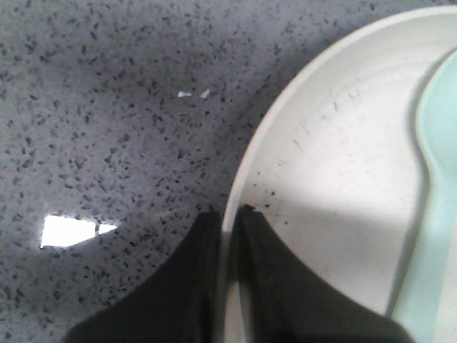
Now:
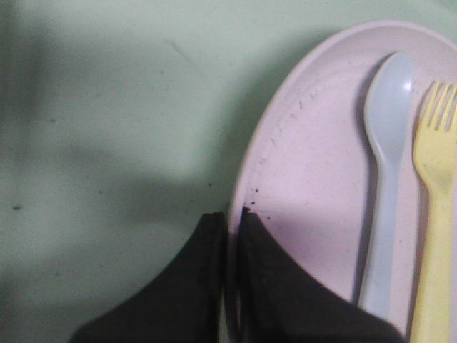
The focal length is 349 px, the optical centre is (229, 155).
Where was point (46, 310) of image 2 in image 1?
out of view
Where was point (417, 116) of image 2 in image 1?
out of view
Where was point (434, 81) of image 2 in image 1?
out of view
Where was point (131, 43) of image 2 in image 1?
out of view
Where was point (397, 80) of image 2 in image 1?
out of view
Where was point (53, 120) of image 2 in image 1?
out of view
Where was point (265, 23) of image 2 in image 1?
out of view
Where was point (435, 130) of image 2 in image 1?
out of view
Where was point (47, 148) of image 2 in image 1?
out of view
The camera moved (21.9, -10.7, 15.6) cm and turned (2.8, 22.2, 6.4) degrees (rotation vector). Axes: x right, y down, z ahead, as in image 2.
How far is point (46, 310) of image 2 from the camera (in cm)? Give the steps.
In image 1: out of view, so can't triangulate
Depth by eye ≈ 10.3 cm
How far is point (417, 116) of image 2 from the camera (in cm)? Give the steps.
In image 1: out of view, so can't triangulate
Depth by eye ≈ 19.0 cm
